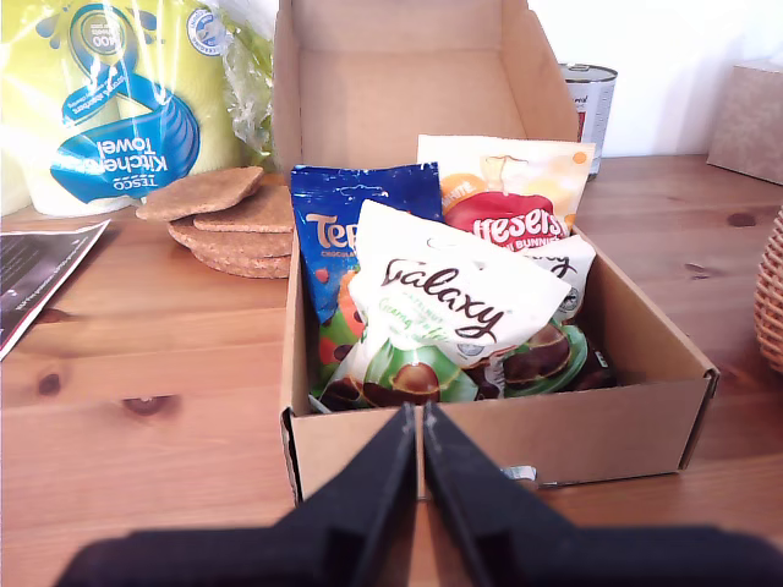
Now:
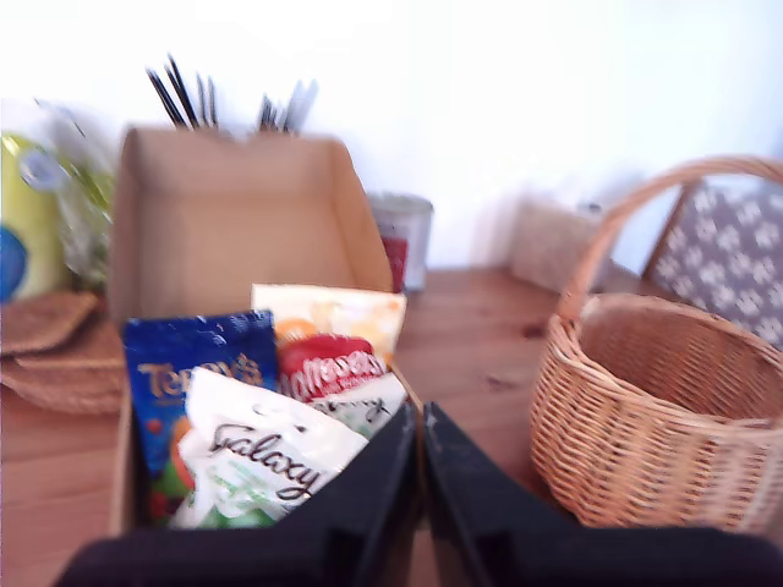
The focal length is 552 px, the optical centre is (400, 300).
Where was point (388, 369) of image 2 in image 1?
[571, 233]
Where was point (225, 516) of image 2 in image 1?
[400, 349]
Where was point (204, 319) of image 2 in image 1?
[368, 171]
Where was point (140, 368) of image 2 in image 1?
[307, 218]
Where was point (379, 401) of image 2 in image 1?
[566, 259]
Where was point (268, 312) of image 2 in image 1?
[435, 166]
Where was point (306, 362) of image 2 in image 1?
[476, 222]
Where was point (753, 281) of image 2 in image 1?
out of view
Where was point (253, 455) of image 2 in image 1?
[429, 289]
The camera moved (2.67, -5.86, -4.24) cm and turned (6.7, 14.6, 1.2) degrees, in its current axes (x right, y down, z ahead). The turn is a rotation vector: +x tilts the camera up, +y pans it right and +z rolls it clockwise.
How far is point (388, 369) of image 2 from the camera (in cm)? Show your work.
Match in image 1: (571, 233)
Lens distortion: small
Corrected for the turn = (571, 233) rotated by (-6.7, -14.6, -1.2) degrees = (424, 298)
Disparity in y = 298 - 369 = -71 px
Pixels from centre = 298 - 300 = -2 px
Depth = (focal length * move down - pixels from centre * move ahead) / disparity = (552 * (-5.86) - (-2) * (-4.24)) / (-71) = (-3234.72 - 8.48) / (-71) = -3243.2 / (-71) = 45.7 cm
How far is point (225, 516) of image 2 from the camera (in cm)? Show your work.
Match in image 1: (400, 349)
Lens distortion: small
Corrected for the turn = (400, 349) rotated by (-6.7, -14.6, -1.2) degrees = (257, 420)
Disparity in y = 420 - 516 = -96 px
Pixels from centre = 420 - 300 = 120 px
Depth = (focal length * move down - pixels from centre * move ahead) / disparity = (552 * (-5.86) - 120 * (-4.24)) / (-96) = (-3234.72 - (-508.8)) / (-96) = -2725.92 / (-96) = 28.4 cm
